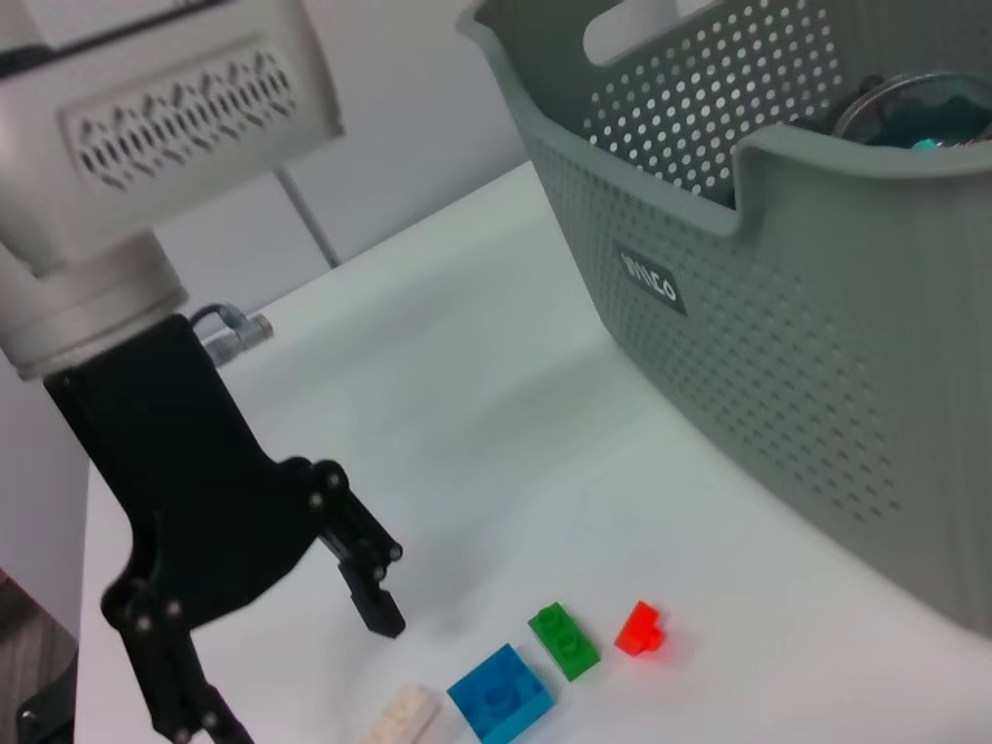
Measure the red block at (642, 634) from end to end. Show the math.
Physical size ≈ 2.0 cm
Edges: (630, 655), (657, 611)
Size in the image = √((657 − 630)² + (655 − 611)²) = 52 px
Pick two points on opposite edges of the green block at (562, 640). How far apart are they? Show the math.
Physical size ≈ 1.5 cm
Edges: (549, 650), (579, 629)
Size in the image = √((579 − 549)² + (650 − 629)²) = 37 px
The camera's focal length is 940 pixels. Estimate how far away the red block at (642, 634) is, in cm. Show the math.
Depth = focal length × physical size / size in the image = 940 × 2.0 / 52 = 36.2 cm
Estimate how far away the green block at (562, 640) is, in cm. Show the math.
Depth = focal length × physical size / size in the image = 940 × 1.5 / 37 = 38.1 cm
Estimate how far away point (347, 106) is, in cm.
73.0
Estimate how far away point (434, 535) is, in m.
0.48
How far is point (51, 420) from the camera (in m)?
0.77
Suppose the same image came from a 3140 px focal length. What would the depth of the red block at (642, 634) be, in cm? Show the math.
Depth = focal length × physical size / size in the image = 3140 × 2.0 / 52 = 120.8 cm
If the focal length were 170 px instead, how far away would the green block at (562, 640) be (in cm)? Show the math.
Depth = focal length × physical size / size in the image = 170 × 1.5 / 37 = 6.9 cm
